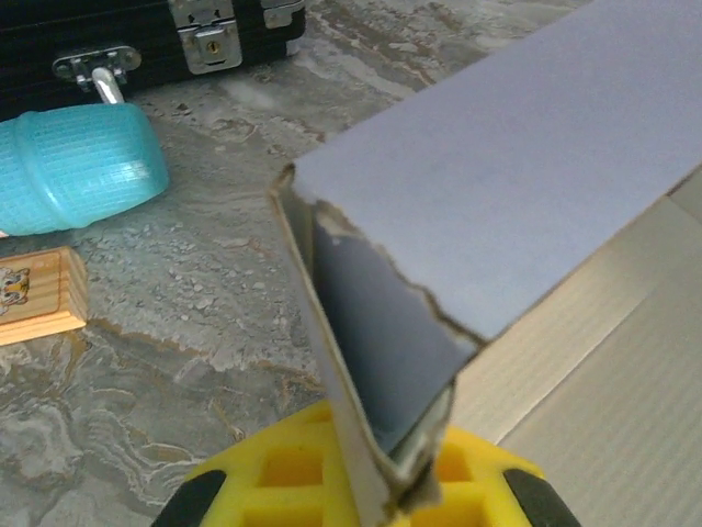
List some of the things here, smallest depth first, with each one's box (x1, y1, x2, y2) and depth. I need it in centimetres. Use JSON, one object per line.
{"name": "turquoise plastic bottle", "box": [0, 103, 169, 236], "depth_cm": 15.3}
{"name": "wooden block", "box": [0, 247, 88, 346], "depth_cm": 15.5}
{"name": "black case", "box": [0, 0, 305, 121], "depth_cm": 17.8}

